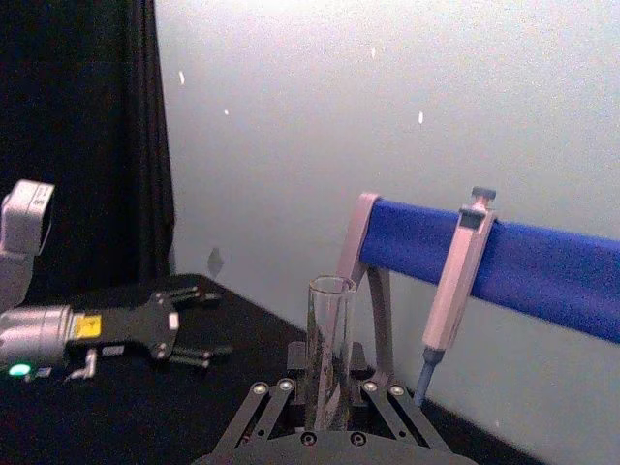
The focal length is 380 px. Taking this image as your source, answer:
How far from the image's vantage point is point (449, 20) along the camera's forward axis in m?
0.423

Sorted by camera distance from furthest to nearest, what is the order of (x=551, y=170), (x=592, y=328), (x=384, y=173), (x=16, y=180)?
(x=16, y=180), (x=384, y=173), (x=551, y=170), (x=592, y=328)

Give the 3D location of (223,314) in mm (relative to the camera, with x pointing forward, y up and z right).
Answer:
(709, -152, -157)

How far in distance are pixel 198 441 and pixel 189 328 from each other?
0.271 m

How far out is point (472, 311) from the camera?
44.8 cm

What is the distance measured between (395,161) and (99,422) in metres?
0.465

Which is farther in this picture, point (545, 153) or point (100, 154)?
point (100, 154)

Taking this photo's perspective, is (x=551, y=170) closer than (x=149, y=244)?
Yes

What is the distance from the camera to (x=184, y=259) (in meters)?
0.975

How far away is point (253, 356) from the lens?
57.2 centimetres

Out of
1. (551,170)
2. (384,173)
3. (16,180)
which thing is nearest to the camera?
(551,170)

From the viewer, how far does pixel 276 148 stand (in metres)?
0.666

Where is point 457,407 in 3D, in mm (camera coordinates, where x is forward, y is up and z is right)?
(474, -219, 188)

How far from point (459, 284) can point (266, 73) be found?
1.685ft

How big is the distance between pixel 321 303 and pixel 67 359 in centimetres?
31.9

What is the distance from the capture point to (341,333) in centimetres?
13.5

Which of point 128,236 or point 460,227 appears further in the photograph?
point 128,236

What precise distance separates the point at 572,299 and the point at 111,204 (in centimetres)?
94.5

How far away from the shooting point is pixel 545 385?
0.400 metres

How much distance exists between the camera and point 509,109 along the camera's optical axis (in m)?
0.393

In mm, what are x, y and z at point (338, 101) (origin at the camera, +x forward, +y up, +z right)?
(553, 191, 45)

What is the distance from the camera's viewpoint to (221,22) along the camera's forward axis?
0.731 m

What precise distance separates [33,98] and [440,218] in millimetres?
868
